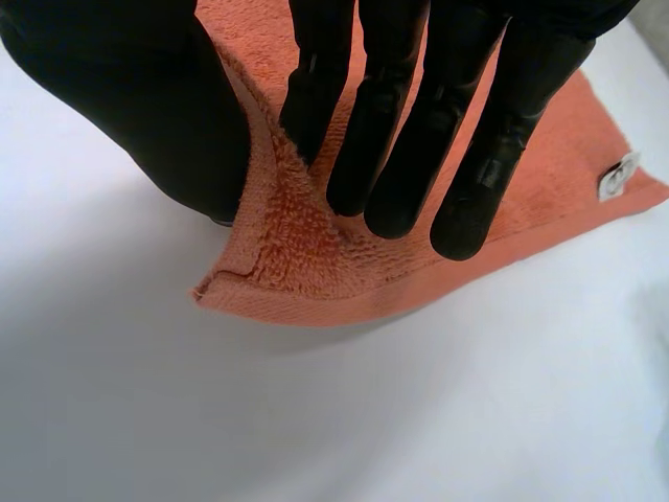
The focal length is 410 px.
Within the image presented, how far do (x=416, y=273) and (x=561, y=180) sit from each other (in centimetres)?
16.4

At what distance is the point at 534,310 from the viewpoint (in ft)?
0.75

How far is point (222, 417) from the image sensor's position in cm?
14.2

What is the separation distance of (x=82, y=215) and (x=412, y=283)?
135mm

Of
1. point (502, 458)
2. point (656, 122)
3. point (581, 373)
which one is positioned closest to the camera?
point (502, 458)

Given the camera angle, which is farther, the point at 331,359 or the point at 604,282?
the point at 604,282

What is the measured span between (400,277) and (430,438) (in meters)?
0.07

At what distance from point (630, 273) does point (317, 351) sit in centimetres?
25.4

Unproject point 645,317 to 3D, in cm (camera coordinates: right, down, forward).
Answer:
(21.4, 4.7, 27.7)

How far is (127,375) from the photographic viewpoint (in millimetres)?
134

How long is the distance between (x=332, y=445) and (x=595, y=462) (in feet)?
0.48

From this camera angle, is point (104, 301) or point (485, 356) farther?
point (485, 356)

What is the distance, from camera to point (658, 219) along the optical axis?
34.6 cm

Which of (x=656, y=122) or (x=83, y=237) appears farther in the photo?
(x=656, y=122)

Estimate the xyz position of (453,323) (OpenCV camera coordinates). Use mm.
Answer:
(59, 37, 199)

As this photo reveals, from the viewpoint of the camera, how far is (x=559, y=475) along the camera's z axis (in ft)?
0.63

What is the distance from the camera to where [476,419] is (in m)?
0.18

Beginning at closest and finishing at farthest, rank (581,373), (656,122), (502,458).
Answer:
(502,458)
(581,373)
(656,122)

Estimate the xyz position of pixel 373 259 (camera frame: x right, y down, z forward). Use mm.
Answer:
(18, 5, 176)

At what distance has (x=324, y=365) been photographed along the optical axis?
163mm

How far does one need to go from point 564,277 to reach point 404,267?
0.13 m

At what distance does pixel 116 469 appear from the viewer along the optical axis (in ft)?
0.41

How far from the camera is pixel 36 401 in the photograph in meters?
0.12
